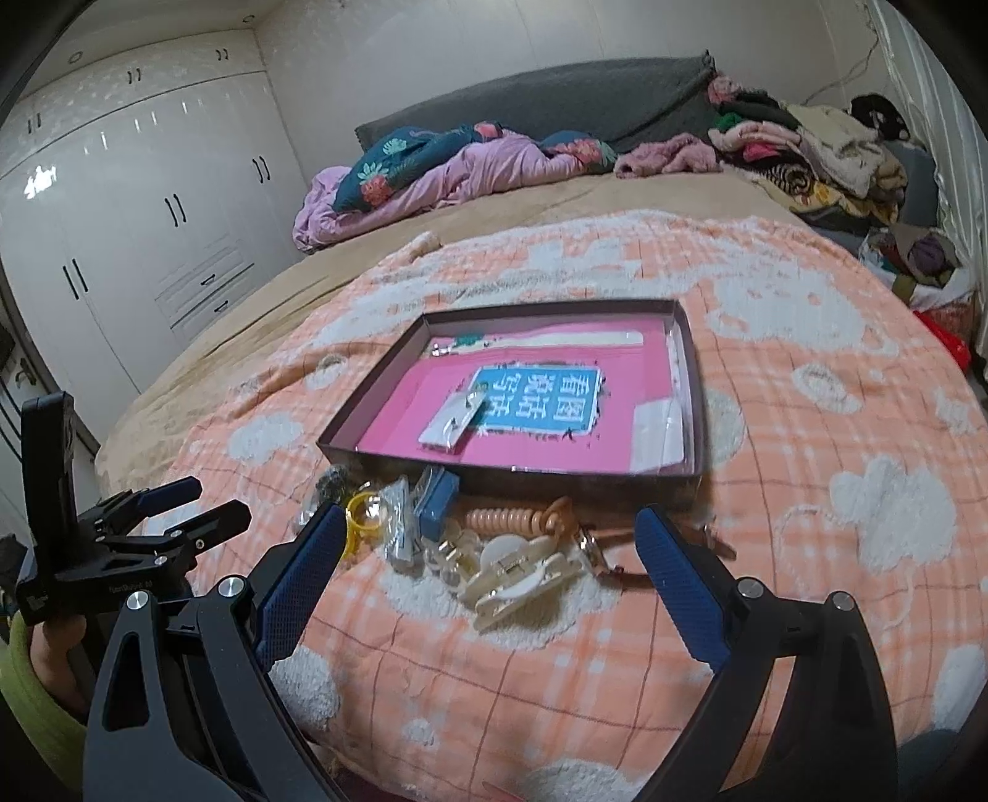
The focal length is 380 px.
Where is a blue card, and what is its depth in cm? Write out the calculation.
Position in the image: (544, 401)
Opposite edges: (485, 397), (598, 402)
Span in the image = sqrt((598 - 485)**2 + (402 - 397)**2) = 113 px
Physical span ~ 10.3 cm
Depth = focal length * physical span / span in the image = 380 * 10.3 / 113 = 34.6 cm
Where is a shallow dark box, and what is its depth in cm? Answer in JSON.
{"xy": [513, 480], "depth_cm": 24.2}
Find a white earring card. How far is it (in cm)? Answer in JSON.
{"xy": [451, 426], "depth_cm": 32.2}
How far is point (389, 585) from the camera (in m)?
0.238
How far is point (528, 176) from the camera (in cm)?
130.7
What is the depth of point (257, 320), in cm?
93.8
